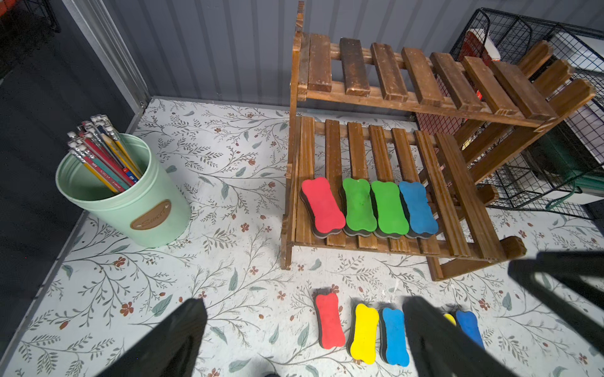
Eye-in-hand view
Question: Test item: indicate whether the blue eraser near (418, 209) is located left or right of the gripper.
Answer: Right

Question: Relative to where the hand is now, is the green eraser near (388, 209) left or right?
Answer: Right

Question: How far to go forward till I'm level with the blue eraser near (418, 209)? A rough figure will do. Write numbers in words.
Answer: One hundred sixty-eight millimetres

Question: The green eraser near (388, 209) — how far ahead of the fingertips along the approach axis? A rough figure will do. Write numbers in words.
Answer: One hundred sixty-four millimetres

